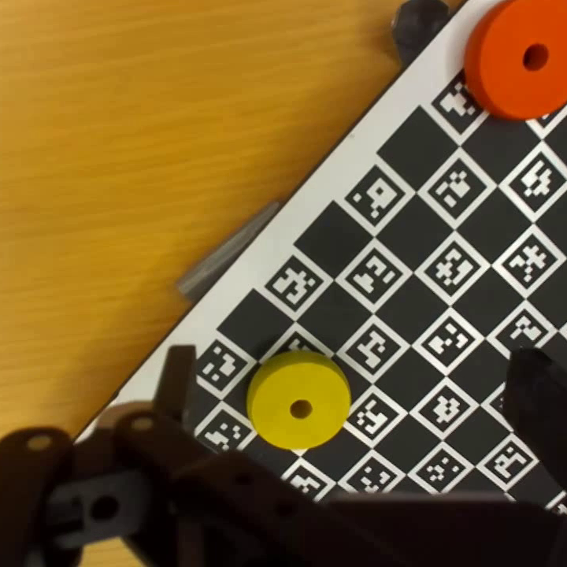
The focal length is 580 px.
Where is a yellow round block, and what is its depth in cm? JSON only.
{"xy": [299, 390], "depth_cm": 20.2}
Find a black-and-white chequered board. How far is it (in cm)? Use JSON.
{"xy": [460, 245], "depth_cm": 20.1}
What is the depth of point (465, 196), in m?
0.195
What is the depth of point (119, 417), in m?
0.117
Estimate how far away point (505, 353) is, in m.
0.217
